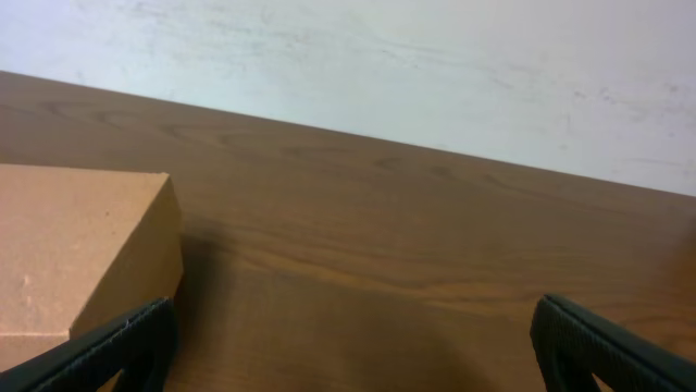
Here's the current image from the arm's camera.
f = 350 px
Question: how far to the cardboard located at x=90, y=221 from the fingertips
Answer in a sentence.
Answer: The fingertips are 0.178 m from the cardboard located at x=90, y=221.

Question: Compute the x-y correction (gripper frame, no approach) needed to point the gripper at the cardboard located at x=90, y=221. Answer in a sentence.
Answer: The alignment correction needed for the cardboard located at x=90, y=221 in the gripper's frame is 0.145 m to the left and 0.025 m down.

